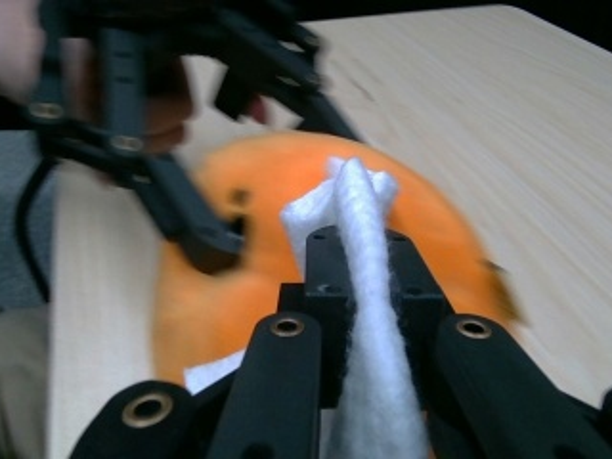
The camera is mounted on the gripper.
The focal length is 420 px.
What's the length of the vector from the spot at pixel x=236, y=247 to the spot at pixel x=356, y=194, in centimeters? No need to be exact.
4
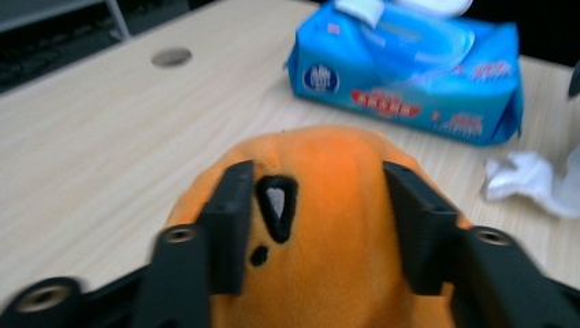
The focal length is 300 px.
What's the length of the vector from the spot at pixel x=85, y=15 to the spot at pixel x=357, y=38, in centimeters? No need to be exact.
218
